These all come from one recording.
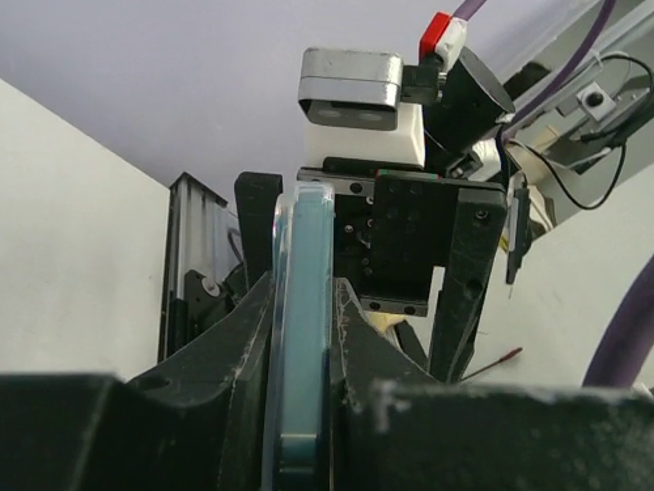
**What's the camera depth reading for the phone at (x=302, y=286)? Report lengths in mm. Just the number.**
98

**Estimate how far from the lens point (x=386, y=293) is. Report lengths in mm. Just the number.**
289

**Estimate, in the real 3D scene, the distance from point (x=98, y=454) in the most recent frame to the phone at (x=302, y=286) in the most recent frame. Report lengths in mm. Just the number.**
63

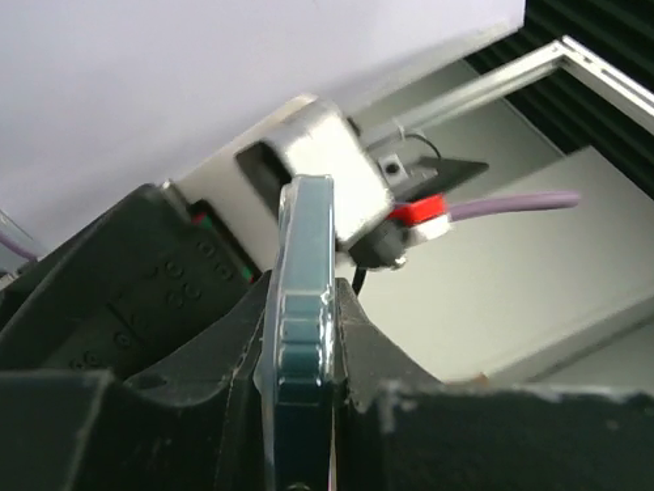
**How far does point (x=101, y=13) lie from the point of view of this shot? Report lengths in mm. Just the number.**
626

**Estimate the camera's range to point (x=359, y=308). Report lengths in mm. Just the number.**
115

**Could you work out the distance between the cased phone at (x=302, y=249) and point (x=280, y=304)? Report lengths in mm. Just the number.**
17

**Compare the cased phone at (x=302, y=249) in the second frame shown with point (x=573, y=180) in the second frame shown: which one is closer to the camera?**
cased phone at (x=302, y=249) in the second frame shown

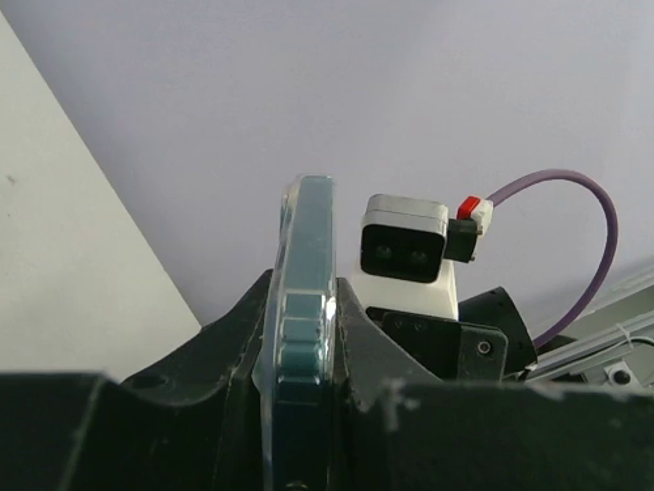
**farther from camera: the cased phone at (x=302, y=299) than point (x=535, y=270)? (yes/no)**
No.

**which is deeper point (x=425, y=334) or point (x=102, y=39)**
point (x=102, y=39)

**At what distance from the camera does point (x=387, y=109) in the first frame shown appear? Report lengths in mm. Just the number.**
208

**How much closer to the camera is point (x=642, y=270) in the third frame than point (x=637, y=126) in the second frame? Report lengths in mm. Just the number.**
1595

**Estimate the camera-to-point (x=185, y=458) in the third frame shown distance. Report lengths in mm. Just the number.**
54

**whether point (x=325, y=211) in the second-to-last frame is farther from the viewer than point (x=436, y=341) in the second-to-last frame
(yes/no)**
No.

